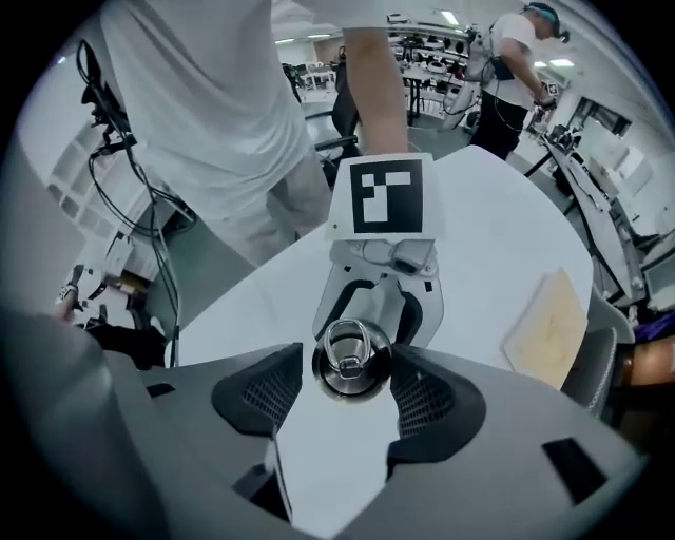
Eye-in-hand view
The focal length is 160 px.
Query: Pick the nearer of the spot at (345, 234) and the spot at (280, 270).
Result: The spot at (345, 234).
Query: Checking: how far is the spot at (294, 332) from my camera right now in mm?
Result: Roughly 224 millimetres.
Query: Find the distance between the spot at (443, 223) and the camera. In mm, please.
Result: Roughly 88 millimetres.
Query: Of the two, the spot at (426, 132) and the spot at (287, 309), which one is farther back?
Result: The spot at (426, 132).
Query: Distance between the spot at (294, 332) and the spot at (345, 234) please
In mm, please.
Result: Roughly 182 millimetres.
